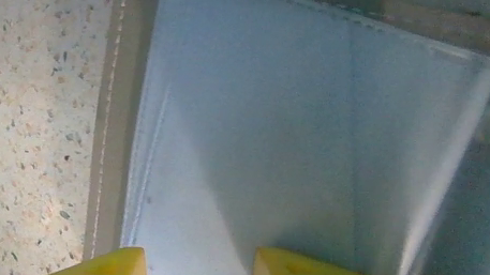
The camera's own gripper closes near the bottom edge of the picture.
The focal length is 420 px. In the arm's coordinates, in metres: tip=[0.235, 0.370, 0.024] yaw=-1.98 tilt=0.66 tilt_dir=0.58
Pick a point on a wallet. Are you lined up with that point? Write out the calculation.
Wallet: at (257, 141)
Going straight down, the gripper lands at: (222, 252)
Error right in the picture: about 0.010 m
Error up in the picture: about 0.028 m
Picture right, in the arm's axes = (cos(yaw), sin(yaw)) = (cos(-1.98), sin(-1.98)) = (-0.398, -0.917)
Picture up, in the arm's axes = (-sin(yaw), cos(yaw)) = (0.917, -0.398)
Move = error right * picture right + error up * picture up = 0.010 * (-0.398, -0.917) + 0.028 * (0.917, -0.398) = (0.022, -0.020) m
Goal = tip + move = (0.235, 0.370) + (0.022, -0.020) = (0.257, 0.350) m
Length of the move = sqrt(0.022^2 + (-0.020)^2) = 0.030 m
Lined up (within 0.02 m)? 0.030 >= 0.02, so no
